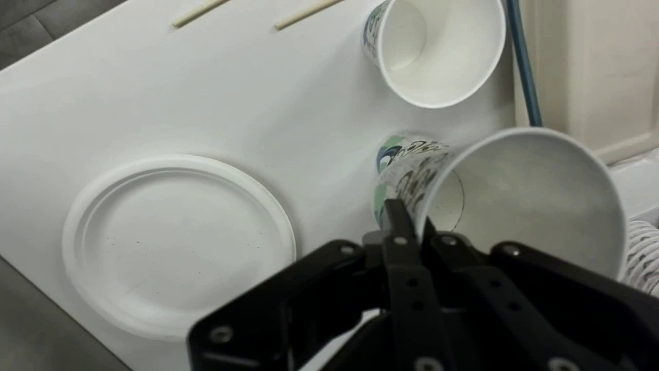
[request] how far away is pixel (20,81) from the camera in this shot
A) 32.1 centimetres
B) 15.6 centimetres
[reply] A
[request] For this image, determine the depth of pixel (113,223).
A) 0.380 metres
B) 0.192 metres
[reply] A
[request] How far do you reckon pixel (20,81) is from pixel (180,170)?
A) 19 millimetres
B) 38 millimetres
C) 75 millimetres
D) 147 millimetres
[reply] D
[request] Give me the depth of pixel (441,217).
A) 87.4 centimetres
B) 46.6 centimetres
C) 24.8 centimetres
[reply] C
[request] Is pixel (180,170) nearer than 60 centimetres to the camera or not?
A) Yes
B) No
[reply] A
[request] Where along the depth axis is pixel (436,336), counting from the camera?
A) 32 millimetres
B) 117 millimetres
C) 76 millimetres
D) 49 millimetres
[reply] C
